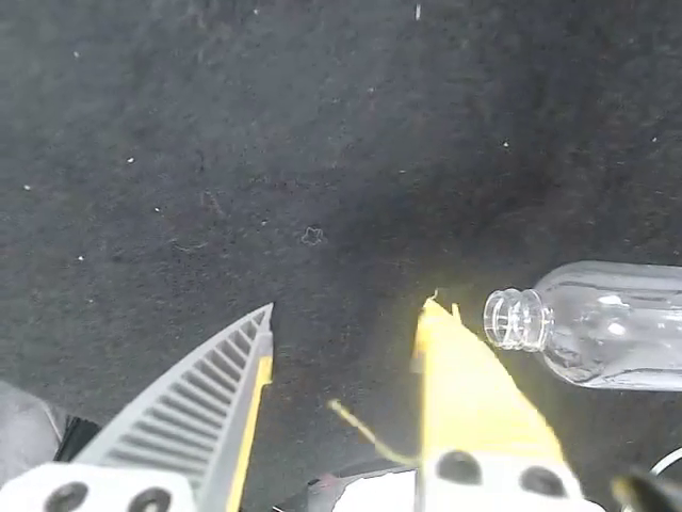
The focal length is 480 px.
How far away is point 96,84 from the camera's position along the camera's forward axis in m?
0.127

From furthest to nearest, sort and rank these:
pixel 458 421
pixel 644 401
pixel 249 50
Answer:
pixel 644 401 → pixel 249 50 → pixel 458 421

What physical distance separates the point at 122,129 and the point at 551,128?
12.1 centimetres

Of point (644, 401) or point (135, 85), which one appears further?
point (644, 401)

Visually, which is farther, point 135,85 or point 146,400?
point 135,85

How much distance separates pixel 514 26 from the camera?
0.125 meters

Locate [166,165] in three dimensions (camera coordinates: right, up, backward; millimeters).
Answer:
(-47, 24, -140)

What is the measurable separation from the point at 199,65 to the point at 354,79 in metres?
0.040

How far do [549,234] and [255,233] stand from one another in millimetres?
96

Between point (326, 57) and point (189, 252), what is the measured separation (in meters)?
0.073

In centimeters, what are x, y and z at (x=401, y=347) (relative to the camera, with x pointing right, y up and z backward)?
(2.7, -3.6, -18.2)

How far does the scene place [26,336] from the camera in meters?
0.169

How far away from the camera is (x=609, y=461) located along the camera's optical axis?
0.741 feet

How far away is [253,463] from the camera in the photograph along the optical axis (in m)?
0.213

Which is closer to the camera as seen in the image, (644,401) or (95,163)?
(95,163)

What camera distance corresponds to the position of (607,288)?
146 millimetres

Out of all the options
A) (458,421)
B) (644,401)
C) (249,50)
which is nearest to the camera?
(458,421)

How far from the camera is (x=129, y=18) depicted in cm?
11.9

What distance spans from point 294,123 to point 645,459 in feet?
0.742

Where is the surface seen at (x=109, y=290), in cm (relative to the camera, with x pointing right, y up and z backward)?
(-7.3, -1.3, -16.1)

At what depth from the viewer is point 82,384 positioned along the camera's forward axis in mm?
182

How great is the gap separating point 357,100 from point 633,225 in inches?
3.98

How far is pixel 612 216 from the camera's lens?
15.7cm
